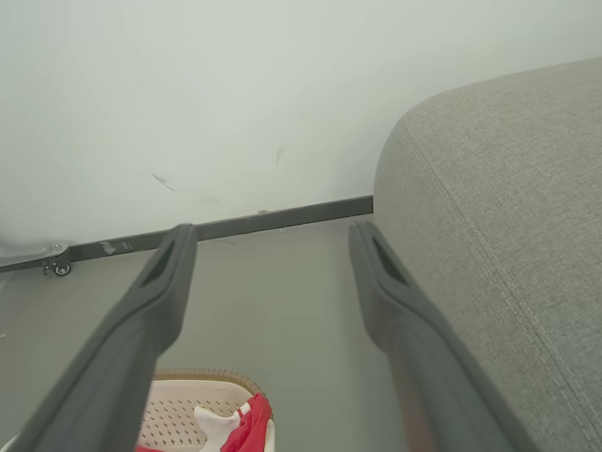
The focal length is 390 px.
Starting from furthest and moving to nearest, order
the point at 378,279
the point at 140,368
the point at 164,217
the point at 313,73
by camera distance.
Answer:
the point at 164,217
the point at 313,73
the point at 378,279
the point at 140,368

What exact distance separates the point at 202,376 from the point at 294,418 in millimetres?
181

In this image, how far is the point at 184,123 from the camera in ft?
2.533

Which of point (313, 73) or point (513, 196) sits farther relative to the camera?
point (313, 73)

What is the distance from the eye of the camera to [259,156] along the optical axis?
823 millimetres

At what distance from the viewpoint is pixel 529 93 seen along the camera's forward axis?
41.3 cm

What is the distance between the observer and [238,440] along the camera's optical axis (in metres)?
0.376

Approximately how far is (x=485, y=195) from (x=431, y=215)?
52 mm

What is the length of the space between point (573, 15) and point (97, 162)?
0.912 m

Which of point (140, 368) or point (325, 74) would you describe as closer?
point (140, 368)

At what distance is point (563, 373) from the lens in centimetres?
22.2

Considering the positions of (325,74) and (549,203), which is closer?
(549,203)

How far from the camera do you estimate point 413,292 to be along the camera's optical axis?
0.293ft

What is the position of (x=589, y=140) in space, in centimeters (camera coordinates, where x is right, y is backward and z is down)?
(22.0, -32.6, -6.5)

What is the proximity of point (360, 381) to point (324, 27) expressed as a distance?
583mm

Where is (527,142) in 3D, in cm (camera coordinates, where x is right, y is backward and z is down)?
(18.6, -35.0, -6.9)

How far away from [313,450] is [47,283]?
77.1 cm

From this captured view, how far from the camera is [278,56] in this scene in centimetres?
71.0

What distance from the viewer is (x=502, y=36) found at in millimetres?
707

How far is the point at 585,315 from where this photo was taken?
23.3 centimetres

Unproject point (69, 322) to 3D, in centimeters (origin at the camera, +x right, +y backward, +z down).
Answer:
(-50.5, -78.2, 21.0)

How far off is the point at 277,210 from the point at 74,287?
52.5cm

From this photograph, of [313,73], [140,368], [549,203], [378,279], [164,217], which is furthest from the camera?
[164,217]
